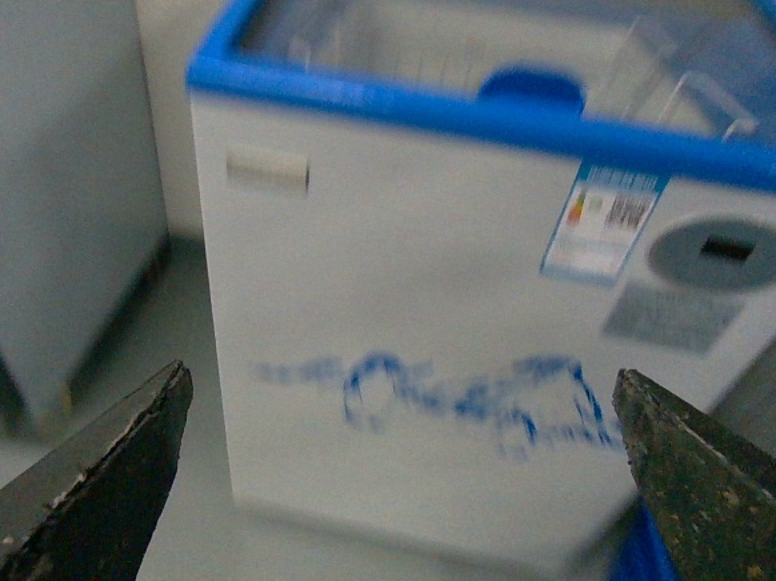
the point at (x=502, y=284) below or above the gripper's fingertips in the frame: above
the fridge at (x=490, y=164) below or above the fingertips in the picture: above
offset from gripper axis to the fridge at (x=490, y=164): 8.8 cm right and 5.3 cm down
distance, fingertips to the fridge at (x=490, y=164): 30.7 cm
